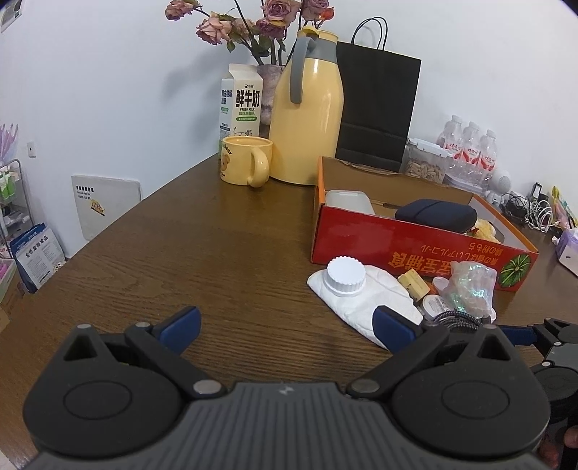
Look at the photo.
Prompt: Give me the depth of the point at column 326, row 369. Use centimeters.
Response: approx. 18.4 cm

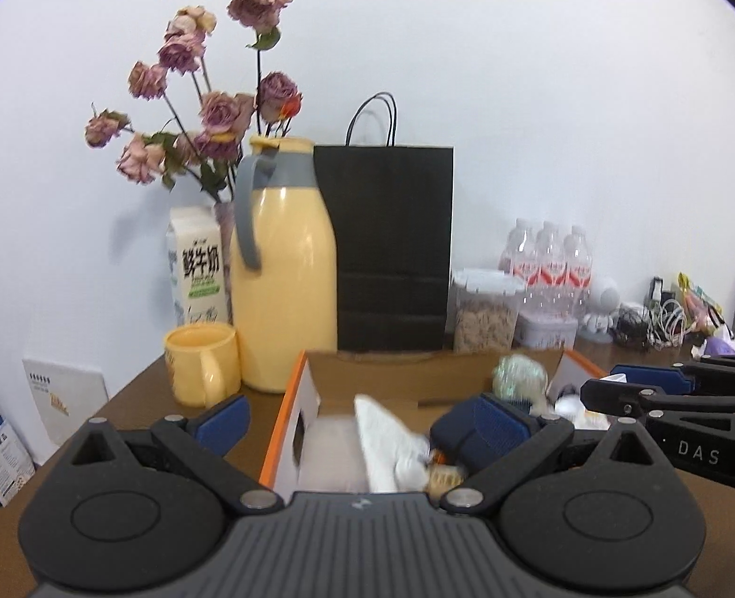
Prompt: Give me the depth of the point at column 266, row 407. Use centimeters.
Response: approx. 38.8 cm

